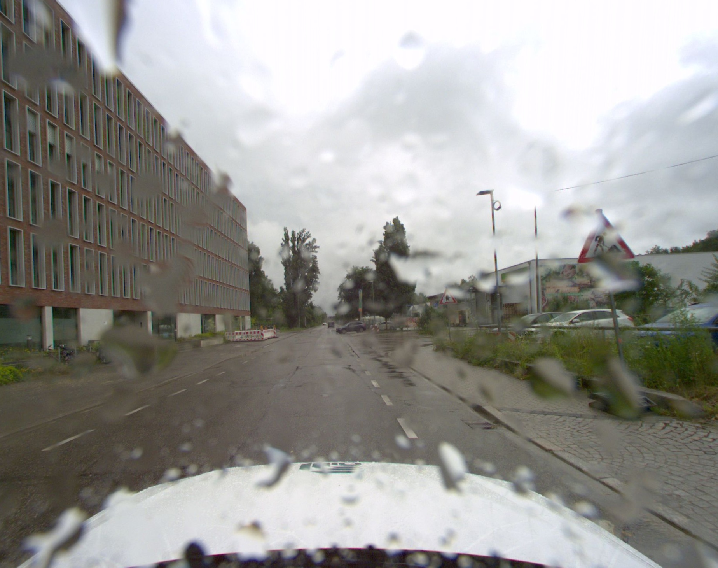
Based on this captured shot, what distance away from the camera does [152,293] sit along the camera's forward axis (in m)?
31.0

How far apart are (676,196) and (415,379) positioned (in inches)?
252

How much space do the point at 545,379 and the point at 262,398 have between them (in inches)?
239

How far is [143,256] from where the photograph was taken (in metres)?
29.9

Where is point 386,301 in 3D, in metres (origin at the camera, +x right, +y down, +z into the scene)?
(3.39, 2.40, 49.43)

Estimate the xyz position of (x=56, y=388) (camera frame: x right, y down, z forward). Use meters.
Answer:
(-9.35, 3.14, 10.57)

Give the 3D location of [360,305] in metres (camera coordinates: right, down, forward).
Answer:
(-0.10, 4.02, 68.69)

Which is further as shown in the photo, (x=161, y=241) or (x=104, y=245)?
(x=161, y=241)

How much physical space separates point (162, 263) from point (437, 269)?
26.3 meters

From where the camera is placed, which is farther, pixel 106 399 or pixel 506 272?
pixel 506 272

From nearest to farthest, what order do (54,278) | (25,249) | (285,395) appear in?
1. (285,395)
2. (25,249)
3. (54,278)

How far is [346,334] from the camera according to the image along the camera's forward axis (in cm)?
5401

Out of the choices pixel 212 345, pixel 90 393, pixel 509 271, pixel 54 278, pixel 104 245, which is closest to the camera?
pixel 90 393

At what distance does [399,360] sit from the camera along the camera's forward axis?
1549cm

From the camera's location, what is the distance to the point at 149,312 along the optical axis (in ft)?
99.5

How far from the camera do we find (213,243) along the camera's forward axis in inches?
1852

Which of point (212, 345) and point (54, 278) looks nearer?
point (54, 278)

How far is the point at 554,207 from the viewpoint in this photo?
6.12 m

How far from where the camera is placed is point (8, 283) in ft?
56.6

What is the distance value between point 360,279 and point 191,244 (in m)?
37.3

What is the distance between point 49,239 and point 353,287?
55521 millimetres

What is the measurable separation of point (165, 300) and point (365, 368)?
27.1 metres

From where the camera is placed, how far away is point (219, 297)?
47722 mm
